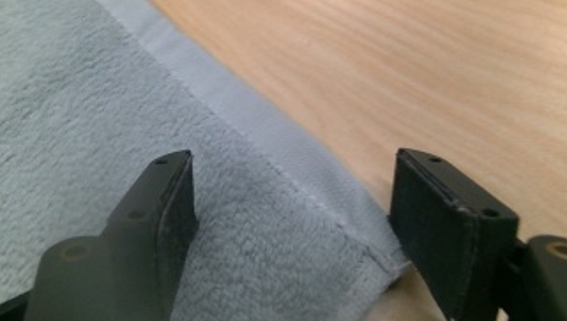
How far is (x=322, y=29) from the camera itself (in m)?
0.15

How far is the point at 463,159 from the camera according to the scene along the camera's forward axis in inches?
4.74

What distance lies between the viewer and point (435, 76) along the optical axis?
135 mm

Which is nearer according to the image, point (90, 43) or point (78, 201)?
point (78, 201)

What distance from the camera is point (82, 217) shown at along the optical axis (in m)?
0.10

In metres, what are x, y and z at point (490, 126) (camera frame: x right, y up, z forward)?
(0.065, 0.011, 0.125)

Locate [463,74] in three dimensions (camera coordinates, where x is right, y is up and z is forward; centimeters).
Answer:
(6.1, 2.9, 13.4)

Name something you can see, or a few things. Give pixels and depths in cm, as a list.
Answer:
- towel (18, 103): 13.6 cm

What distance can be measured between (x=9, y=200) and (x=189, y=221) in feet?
0.21

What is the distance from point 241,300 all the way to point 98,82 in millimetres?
98

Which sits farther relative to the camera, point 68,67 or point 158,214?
point 68,67

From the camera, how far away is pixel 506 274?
69 mm

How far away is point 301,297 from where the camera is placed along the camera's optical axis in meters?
0.09

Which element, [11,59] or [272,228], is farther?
[11,59]

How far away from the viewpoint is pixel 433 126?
12.6 cm

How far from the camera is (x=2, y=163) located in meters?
0.12

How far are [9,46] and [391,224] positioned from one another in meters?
0.17
